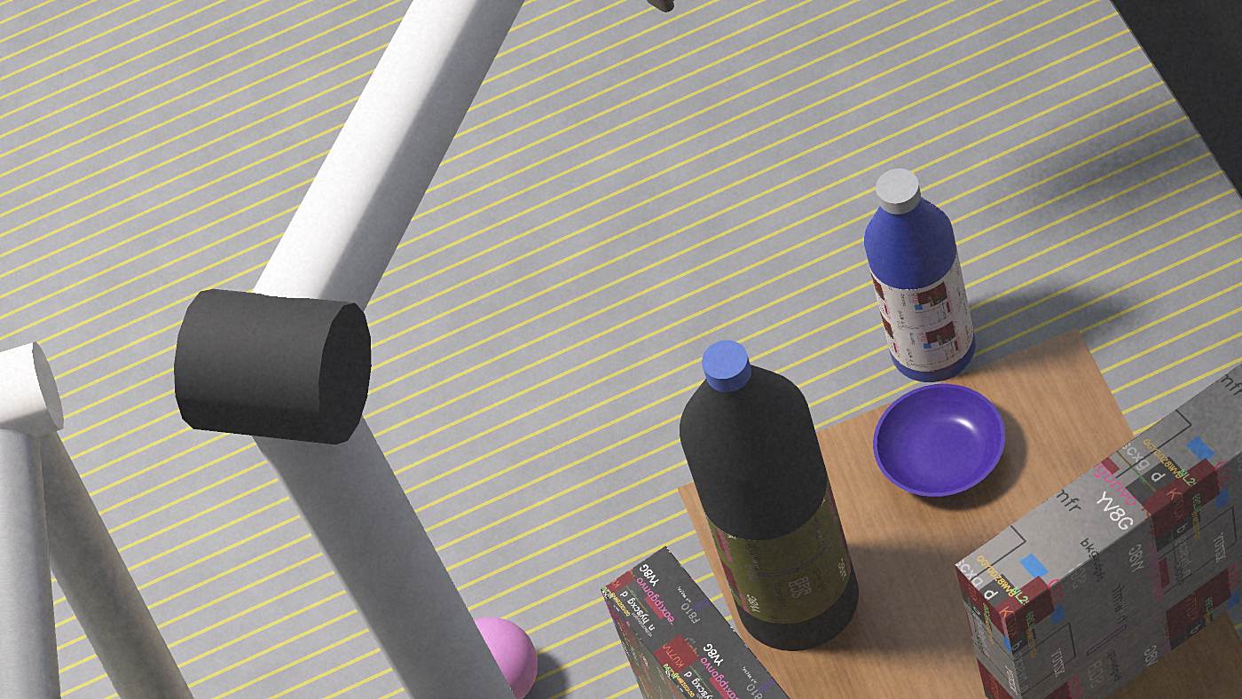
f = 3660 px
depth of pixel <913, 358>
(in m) 2.67 m
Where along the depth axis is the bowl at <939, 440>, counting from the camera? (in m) 2.66 m
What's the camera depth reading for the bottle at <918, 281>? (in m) 2.59 m
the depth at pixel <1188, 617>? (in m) 2.51 m
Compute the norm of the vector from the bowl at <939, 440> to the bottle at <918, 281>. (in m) 0.14 m
